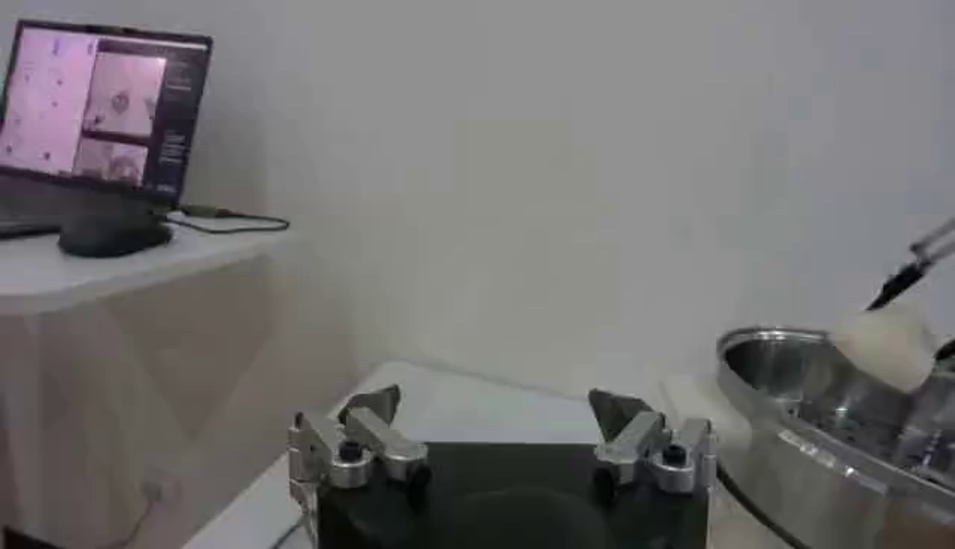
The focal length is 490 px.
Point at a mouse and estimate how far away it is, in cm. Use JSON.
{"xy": [97, 237], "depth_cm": 48.6}
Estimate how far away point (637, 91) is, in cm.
63.3
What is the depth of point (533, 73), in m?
0.67
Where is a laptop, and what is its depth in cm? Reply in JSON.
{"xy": [105, 84], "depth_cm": 75.9}
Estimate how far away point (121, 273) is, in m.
0.46
